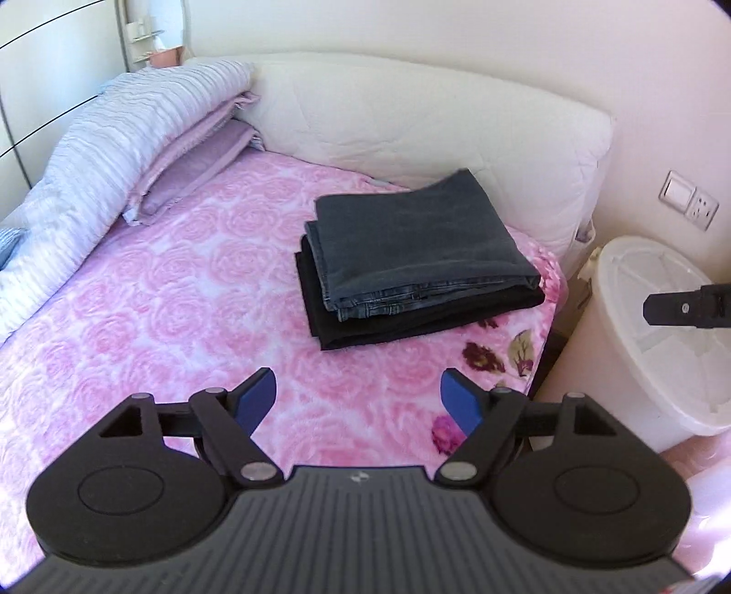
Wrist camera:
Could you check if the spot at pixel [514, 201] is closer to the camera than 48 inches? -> Yes.
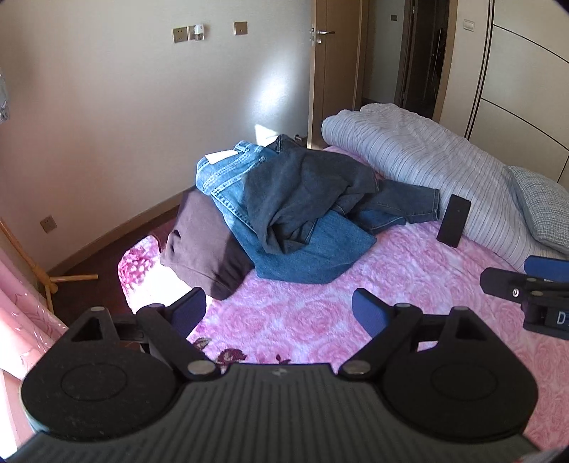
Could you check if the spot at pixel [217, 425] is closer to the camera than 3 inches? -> Yes.
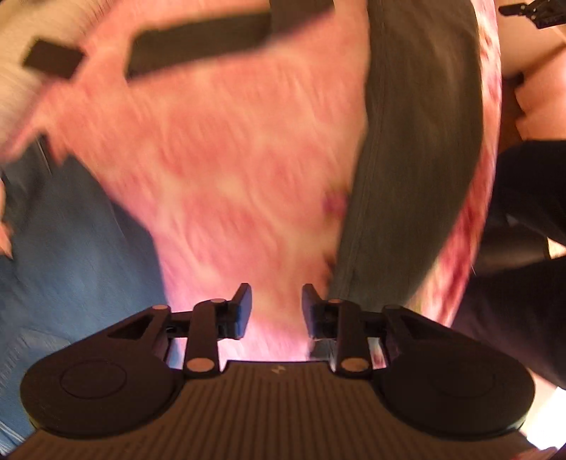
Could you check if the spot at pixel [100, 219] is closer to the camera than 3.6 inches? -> No.
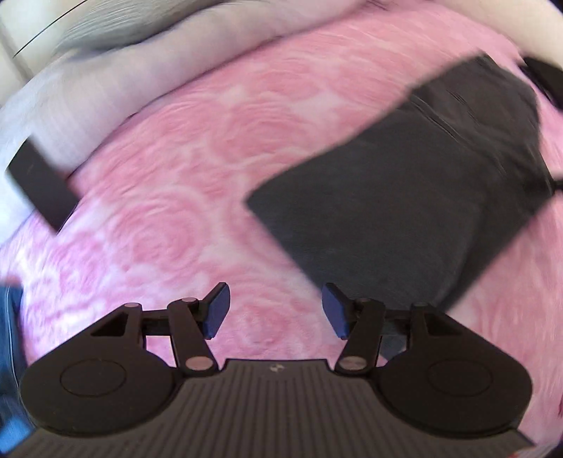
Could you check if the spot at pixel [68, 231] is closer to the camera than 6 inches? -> No.
